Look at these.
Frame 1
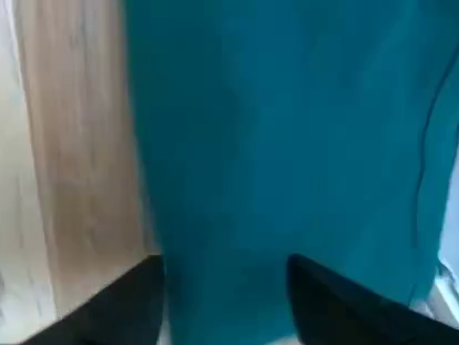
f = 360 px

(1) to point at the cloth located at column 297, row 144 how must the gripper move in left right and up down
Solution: right: 2.5 centimeters, then up: 3.4 centimeters
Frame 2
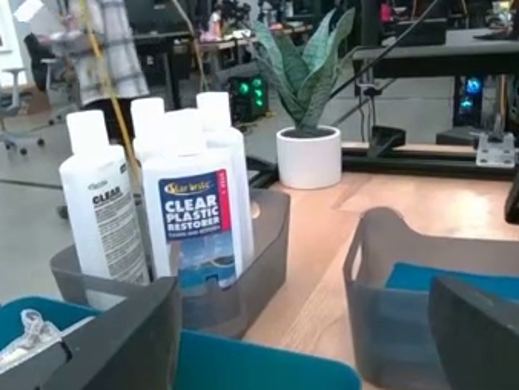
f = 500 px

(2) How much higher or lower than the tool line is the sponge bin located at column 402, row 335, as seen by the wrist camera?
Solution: down: 12.7 centimeters
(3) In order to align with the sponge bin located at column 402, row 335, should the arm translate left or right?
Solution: right
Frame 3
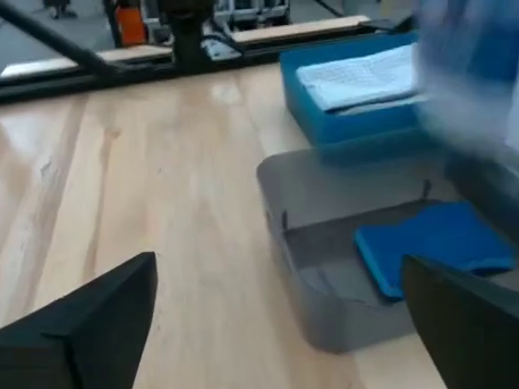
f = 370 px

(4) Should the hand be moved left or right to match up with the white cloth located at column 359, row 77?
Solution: right
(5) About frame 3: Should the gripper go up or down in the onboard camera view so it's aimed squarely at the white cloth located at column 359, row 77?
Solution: up
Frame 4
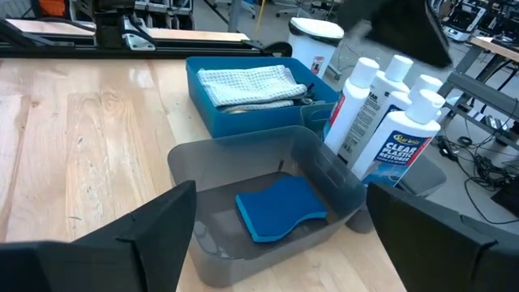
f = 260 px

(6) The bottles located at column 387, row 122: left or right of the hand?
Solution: right
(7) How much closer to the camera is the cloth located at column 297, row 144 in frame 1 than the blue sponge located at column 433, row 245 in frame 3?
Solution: 17.7 centimeters
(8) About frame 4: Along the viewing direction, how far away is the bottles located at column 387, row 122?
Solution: 29.1 centimeters
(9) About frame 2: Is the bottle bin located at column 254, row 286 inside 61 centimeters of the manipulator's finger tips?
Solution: yes
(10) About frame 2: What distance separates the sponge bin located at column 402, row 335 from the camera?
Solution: 31.0 centimeters
